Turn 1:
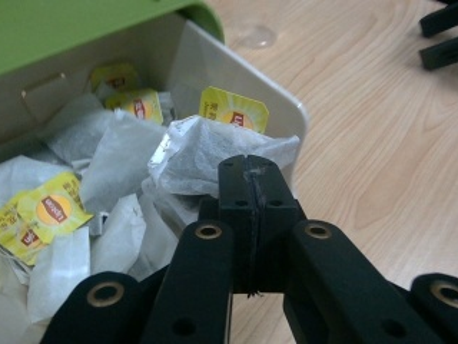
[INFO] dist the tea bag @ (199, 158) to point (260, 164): 2.5 cm
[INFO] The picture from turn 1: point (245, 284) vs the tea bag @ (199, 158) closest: Point (245, 284)
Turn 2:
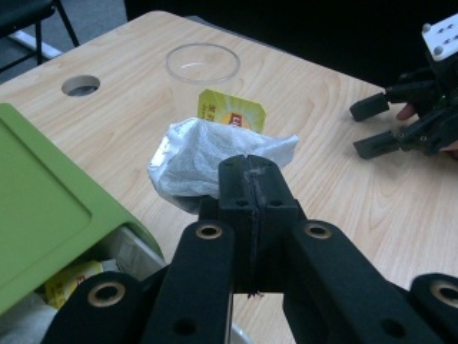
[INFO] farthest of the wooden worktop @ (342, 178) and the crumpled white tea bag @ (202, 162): The wooden worktop
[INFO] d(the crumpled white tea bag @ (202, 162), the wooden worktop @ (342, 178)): 24.7 cm
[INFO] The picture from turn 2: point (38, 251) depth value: 12.3 cm
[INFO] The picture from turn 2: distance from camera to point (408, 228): 29.6 cm
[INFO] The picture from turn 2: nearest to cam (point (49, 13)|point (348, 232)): Point (348, 232)
